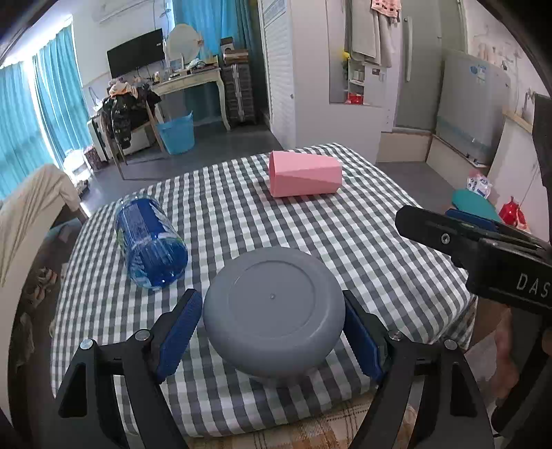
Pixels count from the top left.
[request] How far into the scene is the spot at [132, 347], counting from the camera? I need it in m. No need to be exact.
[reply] Roughly 0.06 m
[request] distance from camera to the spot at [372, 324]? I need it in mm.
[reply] Roughly 77 mm
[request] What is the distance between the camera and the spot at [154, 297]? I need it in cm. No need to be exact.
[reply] Roughly 21 cm
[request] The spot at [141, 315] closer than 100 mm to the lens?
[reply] No
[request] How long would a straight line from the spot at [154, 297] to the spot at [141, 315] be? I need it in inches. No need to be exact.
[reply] Roughly 1 in
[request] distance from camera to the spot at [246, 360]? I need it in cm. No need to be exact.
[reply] Roughly 7 cm
